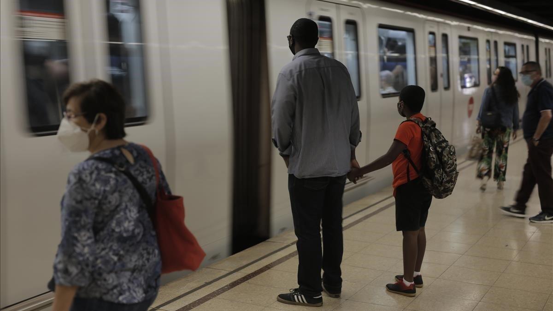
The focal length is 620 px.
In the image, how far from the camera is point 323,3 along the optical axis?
21.5 ft

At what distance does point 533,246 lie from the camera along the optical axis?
557cm

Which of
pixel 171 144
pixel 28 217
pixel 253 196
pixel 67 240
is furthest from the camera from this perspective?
pixel 253 196

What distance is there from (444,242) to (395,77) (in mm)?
3325

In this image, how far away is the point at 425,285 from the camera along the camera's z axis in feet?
15.0

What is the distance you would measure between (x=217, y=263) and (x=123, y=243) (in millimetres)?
2982

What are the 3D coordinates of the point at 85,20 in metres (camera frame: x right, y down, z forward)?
(-1.13, -0.80, 3.66)

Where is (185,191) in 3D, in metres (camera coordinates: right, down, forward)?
(-0.68, 0.27, 4.59)

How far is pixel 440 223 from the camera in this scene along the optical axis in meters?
6.56

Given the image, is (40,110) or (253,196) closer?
(40,110)

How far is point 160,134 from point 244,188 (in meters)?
1.25

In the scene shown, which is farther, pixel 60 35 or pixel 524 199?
pixel 524 199

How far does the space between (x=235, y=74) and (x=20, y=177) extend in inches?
86.8

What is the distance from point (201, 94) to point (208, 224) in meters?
1.02

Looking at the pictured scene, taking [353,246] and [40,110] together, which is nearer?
[40,110]

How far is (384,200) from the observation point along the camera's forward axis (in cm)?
773

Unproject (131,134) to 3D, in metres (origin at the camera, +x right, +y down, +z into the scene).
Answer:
(-0.94, -0.14, 4.02)

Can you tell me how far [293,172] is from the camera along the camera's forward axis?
3949mm

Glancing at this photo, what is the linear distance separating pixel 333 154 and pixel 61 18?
1.80m

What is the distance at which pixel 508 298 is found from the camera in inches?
168

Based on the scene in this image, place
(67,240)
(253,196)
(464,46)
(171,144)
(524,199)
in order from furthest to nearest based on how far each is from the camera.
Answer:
1. (464,46)
2. (524,199)
3. (253,196)
4. (171,144)
5. (67,240)

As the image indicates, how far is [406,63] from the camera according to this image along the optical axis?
8891 mm

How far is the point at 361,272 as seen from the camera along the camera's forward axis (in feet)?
16.1
